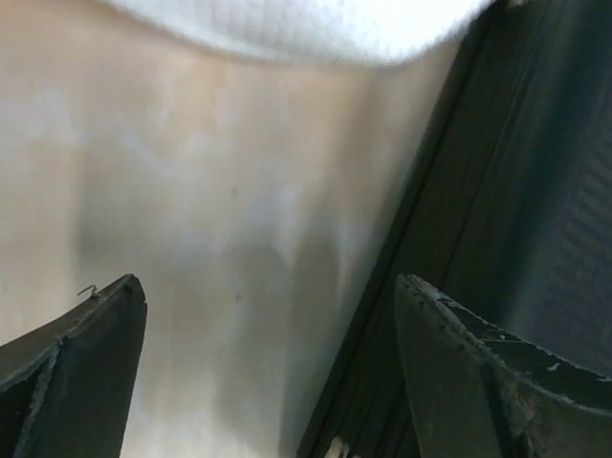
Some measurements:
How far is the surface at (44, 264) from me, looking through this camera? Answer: 15.0 cm.
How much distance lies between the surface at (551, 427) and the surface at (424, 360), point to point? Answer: 5.4 cm.
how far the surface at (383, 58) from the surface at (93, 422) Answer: 12.8 cm.
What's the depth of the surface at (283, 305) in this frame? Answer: 18.3 cm.
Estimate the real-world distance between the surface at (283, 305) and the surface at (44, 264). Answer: 7.6 cm.
